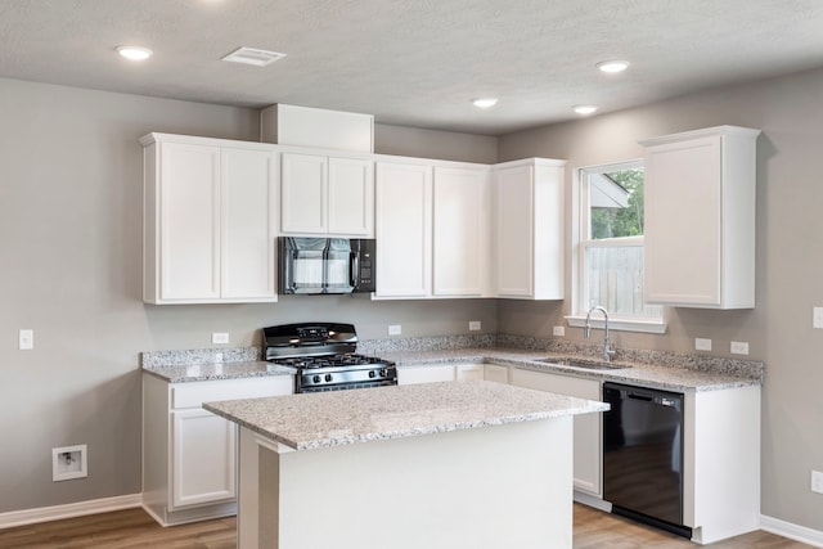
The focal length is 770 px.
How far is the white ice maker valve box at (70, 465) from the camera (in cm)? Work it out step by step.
Edges: (70, 446), (69, 480)
Actual span ≈ 21.1 cm
Apparent span = sqrt((70 - 69)^2 + (480 - 446)^2) = 34 px
Distance = focal length * actual span / apparent span = 770 * 21.1 / 34 = 477.9 cm
